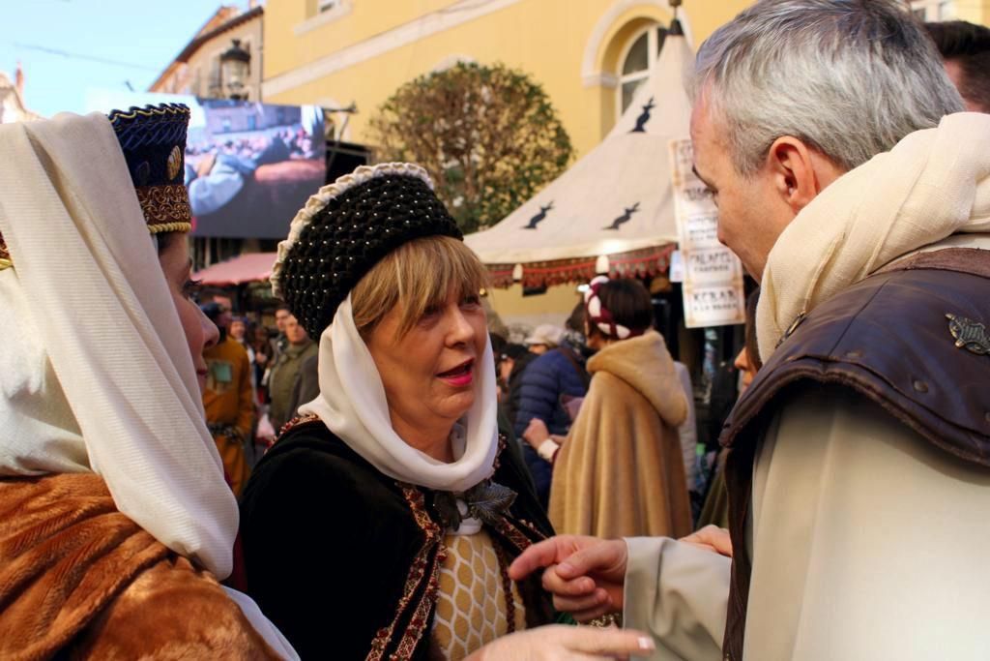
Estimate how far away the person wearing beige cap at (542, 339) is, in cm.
632.0
